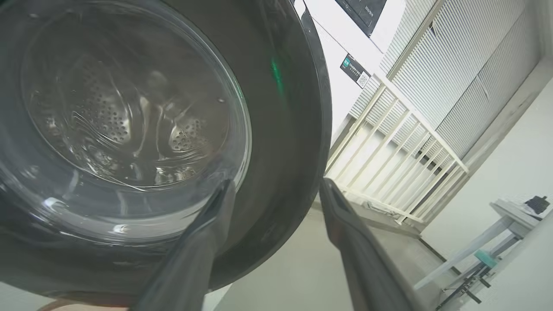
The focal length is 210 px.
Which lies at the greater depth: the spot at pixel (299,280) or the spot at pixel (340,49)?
The spot at pixel (299,280)

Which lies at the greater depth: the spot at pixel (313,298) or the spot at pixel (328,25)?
The spot at pixel (313,298)

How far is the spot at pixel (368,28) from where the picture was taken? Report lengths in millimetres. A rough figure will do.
321 millimeters

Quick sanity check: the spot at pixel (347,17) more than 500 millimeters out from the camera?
No

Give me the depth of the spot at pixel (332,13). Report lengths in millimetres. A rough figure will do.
286 millimeters

